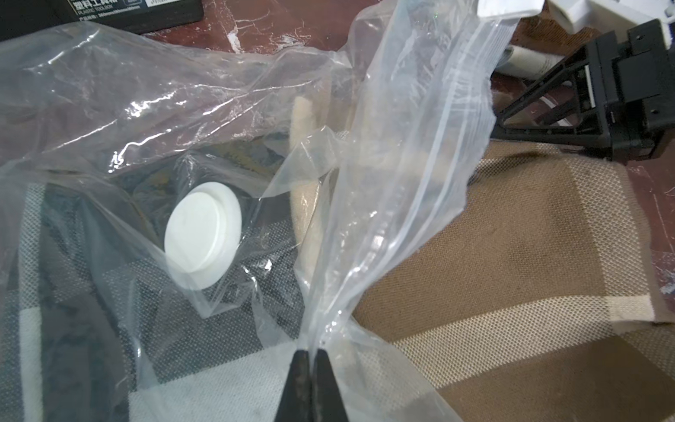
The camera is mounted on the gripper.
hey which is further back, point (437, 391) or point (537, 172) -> It would be point (537, 172).
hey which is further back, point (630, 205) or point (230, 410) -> It would be point (630, 205).
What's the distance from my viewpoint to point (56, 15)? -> Around 22.8 centimeters.
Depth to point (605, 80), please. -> 20.0 centimeters from the camera.
